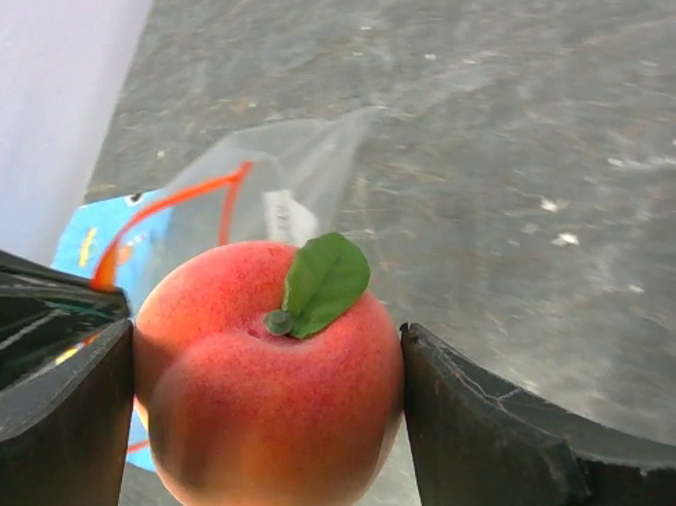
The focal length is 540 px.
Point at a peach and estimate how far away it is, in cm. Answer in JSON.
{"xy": [250, 449], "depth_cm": 11.5}
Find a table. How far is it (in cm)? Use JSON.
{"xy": [554, 101], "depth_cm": 34.4}
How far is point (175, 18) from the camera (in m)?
0.682
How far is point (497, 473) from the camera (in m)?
0.085
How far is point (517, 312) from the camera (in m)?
0.328
